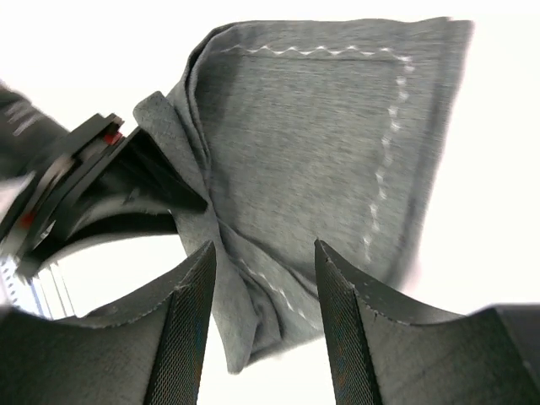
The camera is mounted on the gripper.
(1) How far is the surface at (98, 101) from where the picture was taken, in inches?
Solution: Maybe 13.9 inches.
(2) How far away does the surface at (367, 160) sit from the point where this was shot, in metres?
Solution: I'd say 0.224 metres.
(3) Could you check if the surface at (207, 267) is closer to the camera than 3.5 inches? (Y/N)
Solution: N
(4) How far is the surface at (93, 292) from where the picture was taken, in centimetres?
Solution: 36.7 centimetres or so.
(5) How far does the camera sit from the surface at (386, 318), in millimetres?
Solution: Roughly 71 millimetres.
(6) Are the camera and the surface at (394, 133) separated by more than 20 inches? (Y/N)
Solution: N
